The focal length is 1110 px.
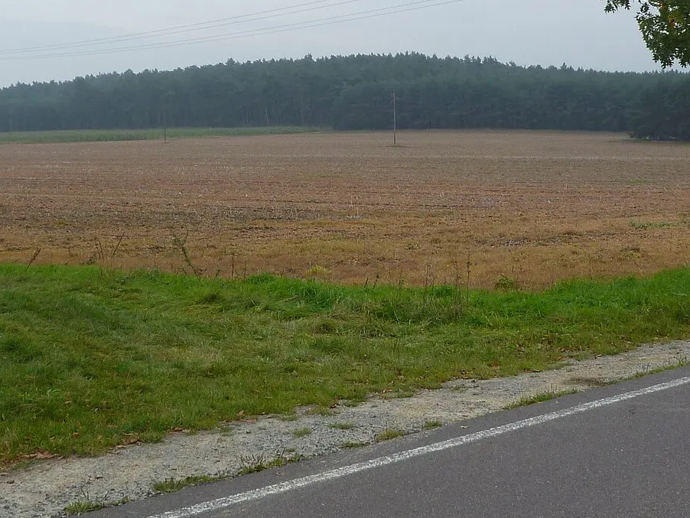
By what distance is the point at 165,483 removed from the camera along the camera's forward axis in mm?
6313

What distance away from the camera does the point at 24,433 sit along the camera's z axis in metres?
7.34

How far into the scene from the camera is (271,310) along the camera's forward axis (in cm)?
1253

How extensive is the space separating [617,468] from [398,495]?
4.33ft

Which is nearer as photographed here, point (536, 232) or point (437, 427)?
point (437, 427)

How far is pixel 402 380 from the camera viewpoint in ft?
30.3

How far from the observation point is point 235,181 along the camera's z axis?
5562 centimetres

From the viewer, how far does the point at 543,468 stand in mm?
6401

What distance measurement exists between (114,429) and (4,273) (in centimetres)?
899

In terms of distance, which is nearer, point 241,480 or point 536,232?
point 241,480

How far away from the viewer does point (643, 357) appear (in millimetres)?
10254

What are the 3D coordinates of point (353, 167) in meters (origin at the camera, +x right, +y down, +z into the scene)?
(0.53, -5.97, 71.49)

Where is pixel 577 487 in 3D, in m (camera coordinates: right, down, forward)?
(1.24, 1.20, 6.02)

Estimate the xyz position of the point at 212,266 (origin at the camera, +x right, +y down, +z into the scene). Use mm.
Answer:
(-2333, 112, 19746)

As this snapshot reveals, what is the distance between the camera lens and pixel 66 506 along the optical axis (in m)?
5.96

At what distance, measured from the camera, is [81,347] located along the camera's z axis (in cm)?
975

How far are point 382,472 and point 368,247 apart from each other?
17.3 meters

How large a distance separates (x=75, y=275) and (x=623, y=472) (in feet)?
35.7

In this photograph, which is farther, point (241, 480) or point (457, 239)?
point (457, 239)

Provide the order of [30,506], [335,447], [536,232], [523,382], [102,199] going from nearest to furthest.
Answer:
[30,506] → [335,447] → [523,382] → [536,232] → [102,199]

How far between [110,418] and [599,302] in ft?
23.9

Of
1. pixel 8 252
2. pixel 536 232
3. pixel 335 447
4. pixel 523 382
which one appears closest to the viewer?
pixel 335 447

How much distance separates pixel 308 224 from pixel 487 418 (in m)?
22.8
